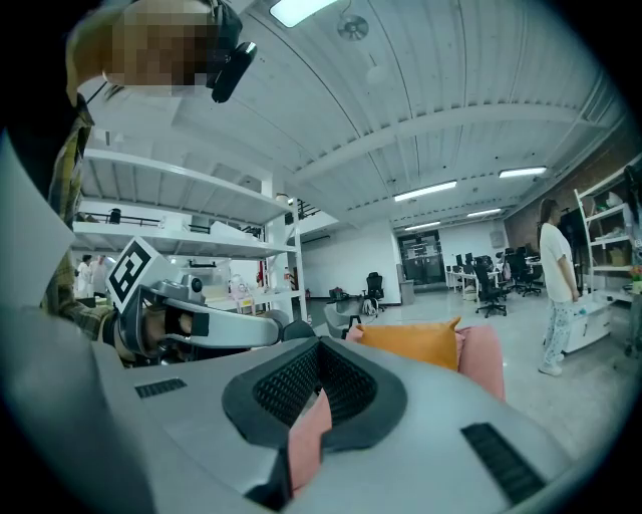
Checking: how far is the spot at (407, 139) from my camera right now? 5.4 ft
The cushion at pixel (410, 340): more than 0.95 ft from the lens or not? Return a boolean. true
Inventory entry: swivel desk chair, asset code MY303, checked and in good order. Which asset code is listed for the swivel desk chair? MY303
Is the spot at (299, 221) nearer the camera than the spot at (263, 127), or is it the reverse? the spot at (263, 127)
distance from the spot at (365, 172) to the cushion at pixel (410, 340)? 9.3 ft
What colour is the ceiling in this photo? The ceiling is white.
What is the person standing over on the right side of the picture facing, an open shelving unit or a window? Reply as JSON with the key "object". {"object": "open shelving unit"}
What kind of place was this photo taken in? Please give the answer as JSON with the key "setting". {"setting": "a large indoor office or workshop space"}
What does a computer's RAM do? RAM temporarily holds the data and programs a computer is actively using so they can be reached quickly.
